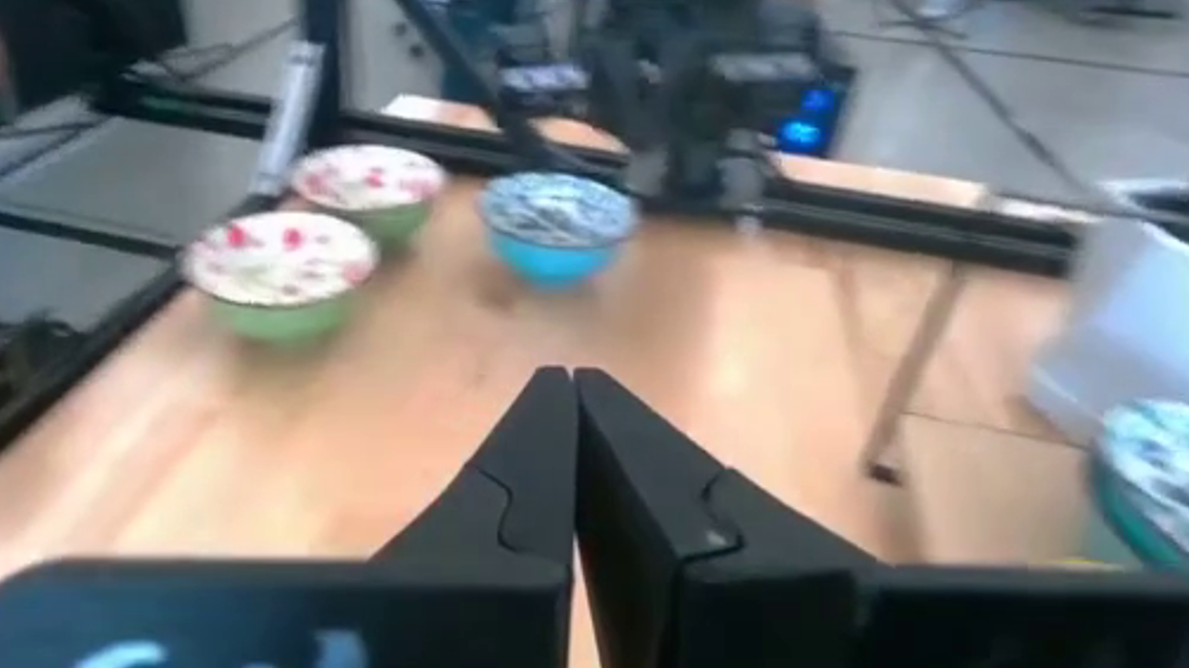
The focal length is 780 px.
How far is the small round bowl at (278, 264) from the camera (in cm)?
54.6
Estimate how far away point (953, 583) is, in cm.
3.6
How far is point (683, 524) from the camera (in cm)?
6.5
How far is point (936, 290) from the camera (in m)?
0.682
